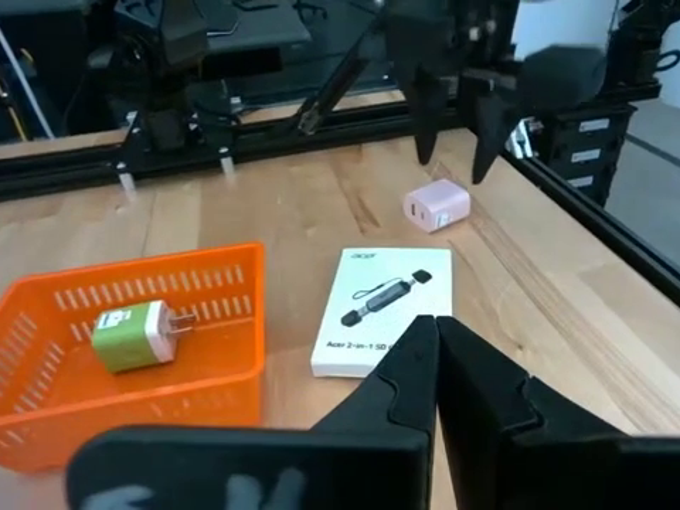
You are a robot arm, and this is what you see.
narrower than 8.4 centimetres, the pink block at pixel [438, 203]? Yep
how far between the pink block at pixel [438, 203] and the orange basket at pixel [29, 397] I get 31.3 centimetres.
